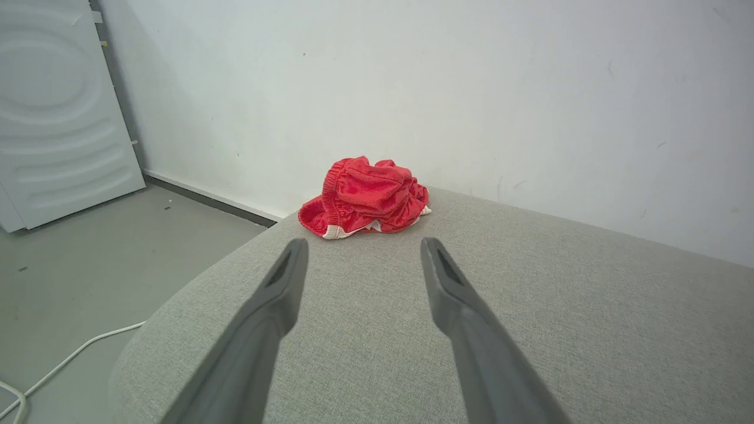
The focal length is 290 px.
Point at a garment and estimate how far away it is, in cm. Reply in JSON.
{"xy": [366, 197], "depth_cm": 34.2}
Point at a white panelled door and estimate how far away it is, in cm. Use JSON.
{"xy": [53, 112], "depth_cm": 90.2}
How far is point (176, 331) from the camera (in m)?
0.273
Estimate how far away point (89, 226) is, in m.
1.013
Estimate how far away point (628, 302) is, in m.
0.275
